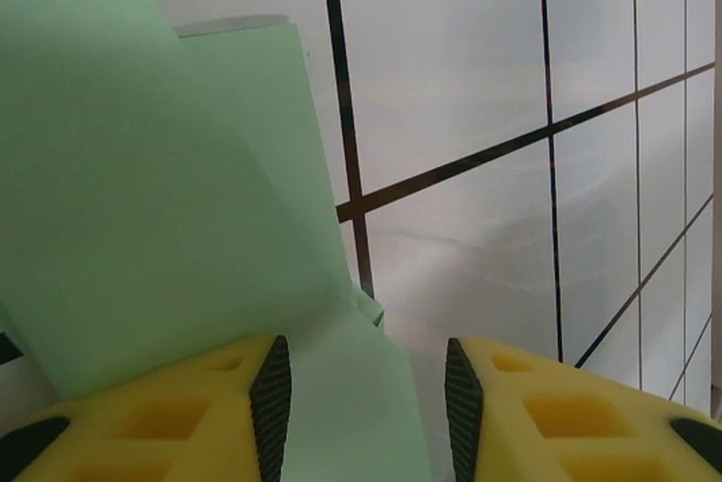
Q1. How far must the arm move sideways so the gripper is aligned with the green paper sheet located at (128, 230)?
A1. left: 1.4 inches

Q2. In the eye-in-hand camera, how far vertically is the green paper sheet located at (128, 230) from the gripper's approach line?
A2. up: 1.2 inches

